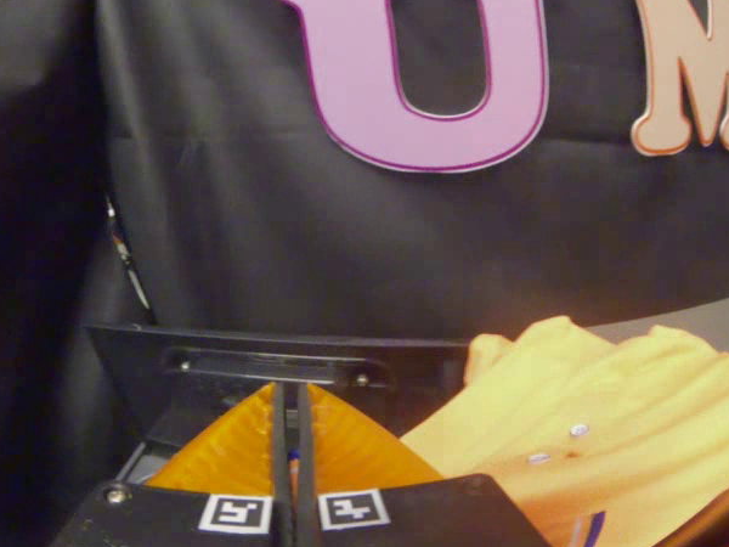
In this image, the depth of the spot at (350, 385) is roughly 0.317 m.
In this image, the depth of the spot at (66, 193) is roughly 0.345 m.
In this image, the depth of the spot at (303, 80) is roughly 0.425 m.
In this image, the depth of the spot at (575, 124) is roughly 0.397 m.
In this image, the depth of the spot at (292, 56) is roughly 0.405 m.
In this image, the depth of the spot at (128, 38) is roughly 0.328 m.
